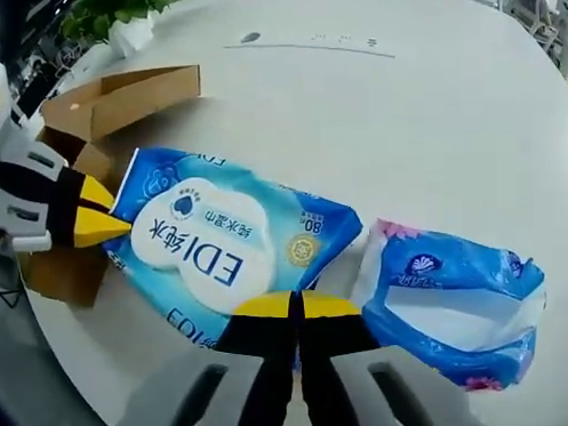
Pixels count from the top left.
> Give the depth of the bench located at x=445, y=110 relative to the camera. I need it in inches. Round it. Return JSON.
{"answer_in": 8}
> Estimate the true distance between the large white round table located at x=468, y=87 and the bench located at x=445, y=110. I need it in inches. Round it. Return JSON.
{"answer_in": 3}
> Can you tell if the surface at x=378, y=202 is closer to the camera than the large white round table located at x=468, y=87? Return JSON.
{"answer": true}
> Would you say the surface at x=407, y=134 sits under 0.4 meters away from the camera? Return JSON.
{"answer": true}
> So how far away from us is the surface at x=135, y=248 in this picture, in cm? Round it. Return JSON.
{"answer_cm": 15}
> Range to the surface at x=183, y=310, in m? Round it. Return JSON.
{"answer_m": 0.13}
